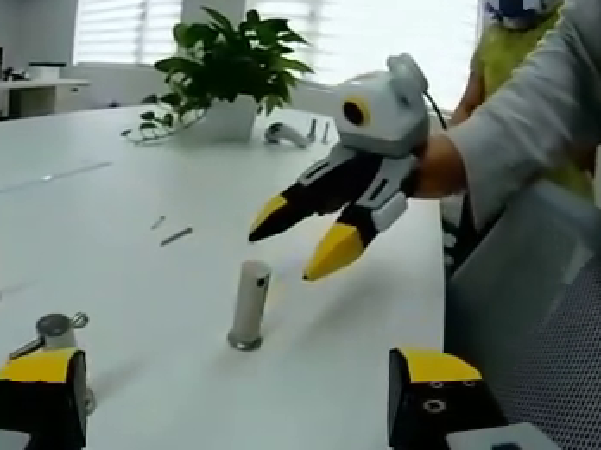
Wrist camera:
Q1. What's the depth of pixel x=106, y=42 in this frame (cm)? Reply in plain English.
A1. Its depth is about 308.9cm.

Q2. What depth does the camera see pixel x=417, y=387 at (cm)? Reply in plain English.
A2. Estimated at 9.3cm.

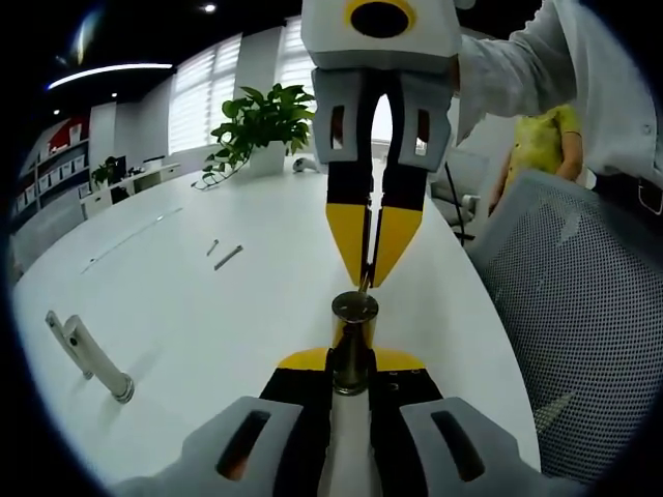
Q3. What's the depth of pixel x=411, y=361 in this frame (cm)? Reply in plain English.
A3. Its depth is about 8.7cm.

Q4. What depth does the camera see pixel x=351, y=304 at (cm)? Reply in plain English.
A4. Estimated at 9.6cm.

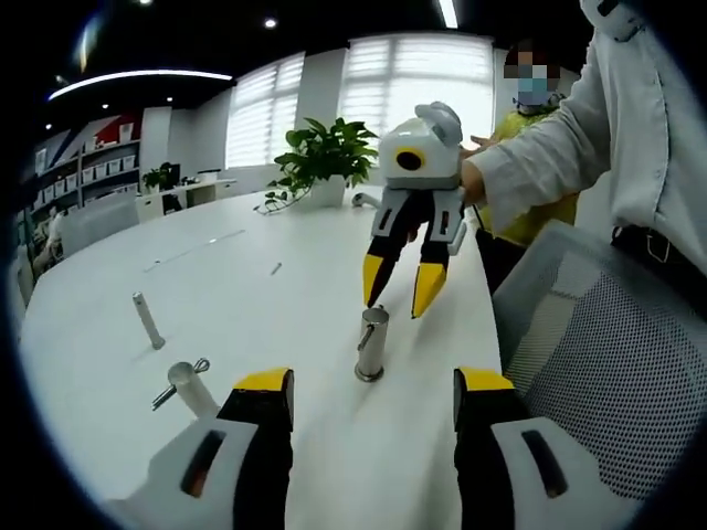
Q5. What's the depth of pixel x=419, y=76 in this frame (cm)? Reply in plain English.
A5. Its depth is about 182.3cm.

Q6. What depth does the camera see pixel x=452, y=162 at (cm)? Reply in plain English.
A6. Estimated at 19.0cm.

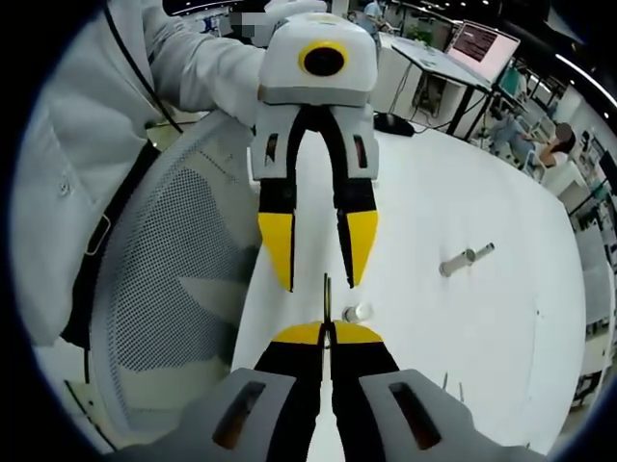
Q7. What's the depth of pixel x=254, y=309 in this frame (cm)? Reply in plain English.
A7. Its depth is about 23.9cm.

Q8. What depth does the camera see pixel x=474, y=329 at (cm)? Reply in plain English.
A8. Estimated at 22.5cm.

